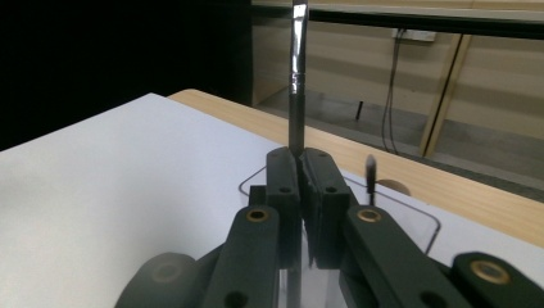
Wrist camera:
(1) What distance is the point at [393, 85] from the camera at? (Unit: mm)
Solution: 1340
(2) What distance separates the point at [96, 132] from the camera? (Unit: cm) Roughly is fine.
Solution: 50
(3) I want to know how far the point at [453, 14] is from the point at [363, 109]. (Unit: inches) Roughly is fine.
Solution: 43
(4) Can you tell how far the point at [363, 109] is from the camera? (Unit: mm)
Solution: 1880
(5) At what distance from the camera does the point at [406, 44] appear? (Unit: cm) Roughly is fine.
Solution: 122
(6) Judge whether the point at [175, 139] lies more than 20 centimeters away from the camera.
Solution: Yes.
